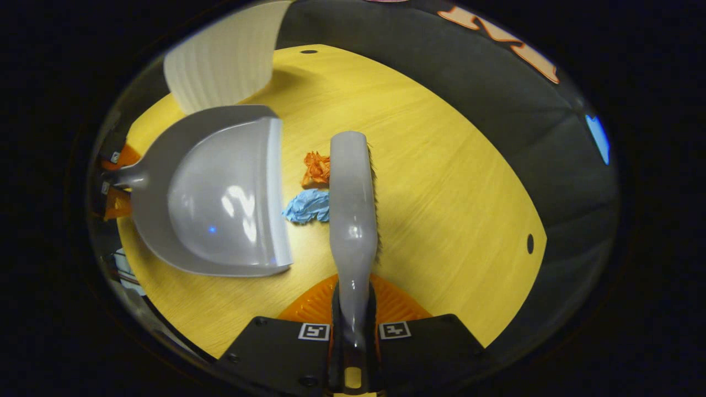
Q1. Now find how far the spot at pixel column 437, row 275 is from the spot at pixel column 266, row 180. I need it in inches.
A1. 8.3 inches.

Q2. What's the distance to the spot at pixel column 343, row 210 from the camera position? I need it in inches.
A2. 4.6 inches.

Q3. Tell me the distance between the spot at pixel column 439, row 304 and the spot at pixel column 343, row 210. I need it in inches.
A3. 6.3 inches.

Q4. The spot at pixel column 240, row 279 is less than 2 inches from camera, true? Write 1 for yes and 0 for no.
A4. 0

